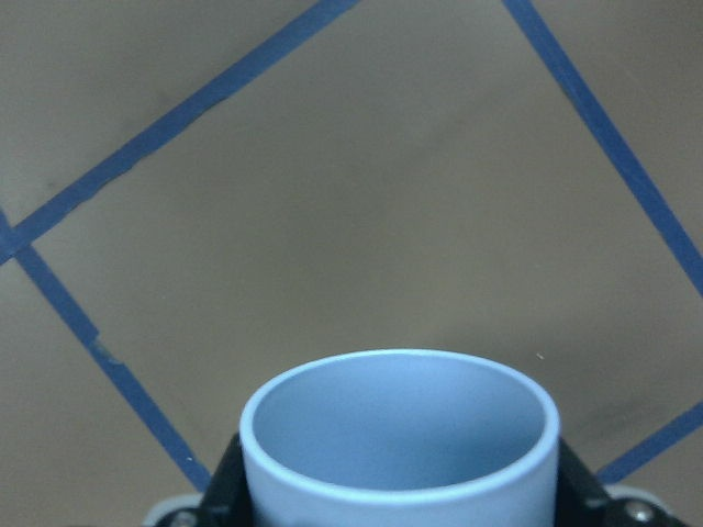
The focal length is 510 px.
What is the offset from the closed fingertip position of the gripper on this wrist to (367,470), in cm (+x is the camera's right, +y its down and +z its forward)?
(-0.8, 0.7, 0.0)

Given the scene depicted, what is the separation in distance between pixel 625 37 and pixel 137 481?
0.291 m

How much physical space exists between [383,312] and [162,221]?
10.5 cm

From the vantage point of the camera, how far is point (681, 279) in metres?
0.226

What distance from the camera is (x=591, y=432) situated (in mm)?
231

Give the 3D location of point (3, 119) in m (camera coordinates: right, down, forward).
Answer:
(-0.151, -0.063, 0.219)

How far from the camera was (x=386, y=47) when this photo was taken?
0.218m

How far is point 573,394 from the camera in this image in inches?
9.03

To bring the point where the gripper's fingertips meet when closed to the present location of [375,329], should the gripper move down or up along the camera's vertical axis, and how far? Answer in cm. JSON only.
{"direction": "up", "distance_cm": 2.9}

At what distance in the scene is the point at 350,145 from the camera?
0.221 metres

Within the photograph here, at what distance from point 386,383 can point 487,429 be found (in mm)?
34

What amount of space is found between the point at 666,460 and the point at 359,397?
6.46 inches

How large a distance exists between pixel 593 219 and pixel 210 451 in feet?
0.656

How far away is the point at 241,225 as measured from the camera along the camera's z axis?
0.223 metres

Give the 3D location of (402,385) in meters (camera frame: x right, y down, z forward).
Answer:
(0.016, 0.039, 0.163)

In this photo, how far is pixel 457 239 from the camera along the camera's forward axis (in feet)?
0.735

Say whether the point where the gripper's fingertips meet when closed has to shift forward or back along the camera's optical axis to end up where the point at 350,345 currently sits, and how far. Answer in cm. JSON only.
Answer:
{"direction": "forward", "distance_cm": 6.7}

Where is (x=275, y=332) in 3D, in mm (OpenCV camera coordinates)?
(-34, 30, 227)

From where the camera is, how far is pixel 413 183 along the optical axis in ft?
0.729

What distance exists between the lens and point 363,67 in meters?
0.218

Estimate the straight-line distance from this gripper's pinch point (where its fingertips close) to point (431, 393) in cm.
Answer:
2.1

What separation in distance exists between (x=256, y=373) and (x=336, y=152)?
0.104 meters
